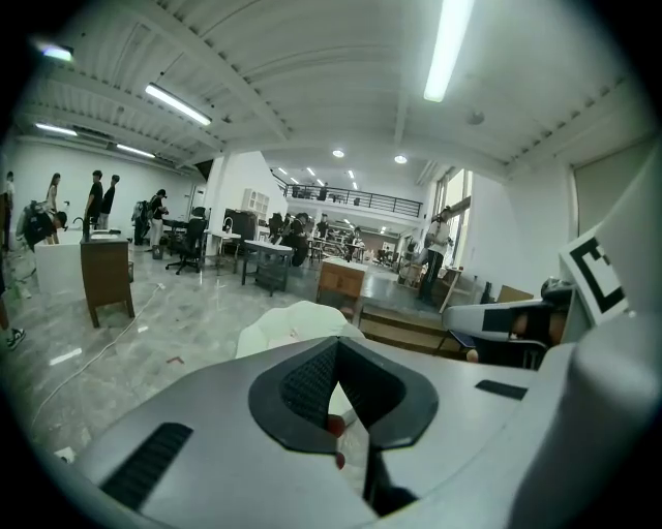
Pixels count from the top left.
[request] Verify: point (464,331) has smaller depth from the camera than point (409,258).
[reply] yes
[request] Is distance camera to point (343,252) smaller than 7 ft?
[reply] no
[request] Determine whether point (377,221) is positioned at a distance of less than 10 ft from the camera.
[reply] no
